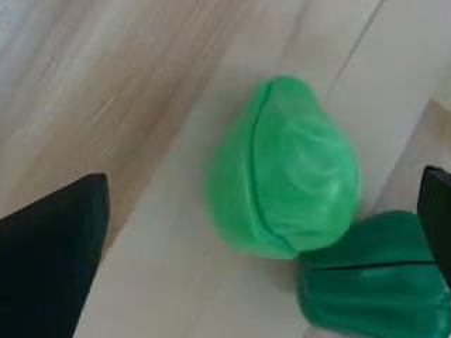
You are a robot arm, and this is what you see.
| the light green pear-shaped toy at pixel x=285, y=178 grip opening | 5 centimetres |
